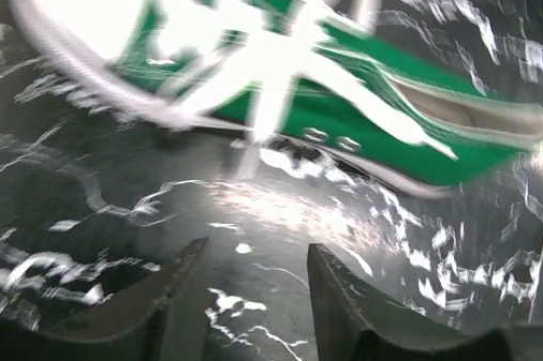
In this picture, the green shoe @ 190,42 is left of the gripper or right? It's left for the green shoe @ 190,42.
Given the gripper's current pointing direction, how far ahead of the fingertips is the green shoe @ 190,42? That'd be 0.093 m.
